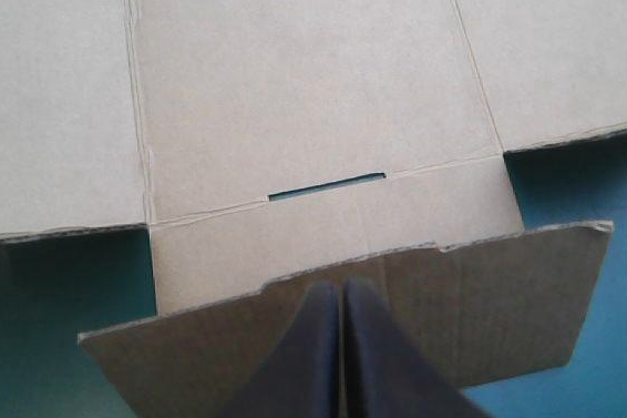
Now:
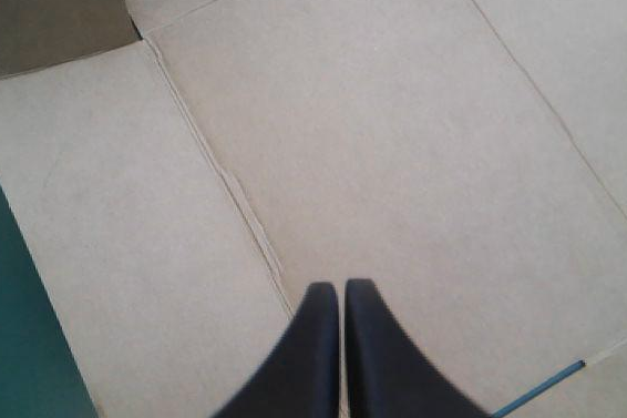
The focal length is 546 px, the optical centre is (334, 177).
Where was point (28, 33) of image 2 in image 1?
out of view
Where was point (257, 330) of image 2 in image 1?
[230, 207]
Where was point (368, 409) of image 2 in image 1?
on the gripper
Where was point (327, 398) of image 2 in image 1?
on the gripper
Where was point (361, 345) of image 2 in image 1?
on the gripper
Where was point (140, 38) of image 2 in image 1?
out of view
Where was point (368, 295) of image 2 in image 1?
on the gripper
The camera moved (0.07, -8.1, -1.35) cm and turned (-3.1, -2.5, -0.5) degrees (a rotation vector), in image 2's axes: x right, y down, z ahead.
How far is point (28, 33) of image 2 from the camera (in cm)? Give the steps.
In image 1: out of view, so can't triangulate
Depth by eye ≈ 29.9 cm
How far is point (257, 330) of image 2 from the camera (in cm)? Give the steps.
In image 1: (230, 207)
Lens distortion: small
With the camera's turn undone = (230, 207) rotated by (3.1, 2.5, 0.5) degrees = (255, 177)
Shift in y = 177 − 330 = -153 px
Pixels from centre = 177 − 177 = 0 px
Depth = (focal length × move down − pixels from centre × move ahead) ÷ shift = (546 × (-8.1) − 0 × (-1.35)) ÷ (-153) = (-4422.6 − 0) ÷ (-153) = -4422.6 ÷ (-153) = 28.9 cm
